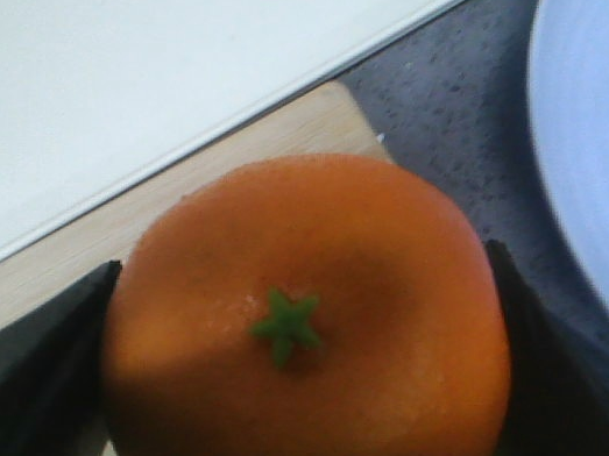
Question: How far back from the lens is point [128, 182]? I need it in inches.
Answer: 7.3 inches

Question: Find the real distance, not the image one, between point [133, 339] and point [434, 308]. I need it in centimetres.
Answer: 4.6 centimetres

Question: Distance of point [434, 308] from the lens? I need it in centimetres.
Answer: 8.5 centimetres

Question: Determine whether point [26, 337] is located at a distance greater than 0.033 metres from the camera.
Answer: yep

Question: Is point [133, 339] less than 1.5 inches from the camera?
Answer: nope

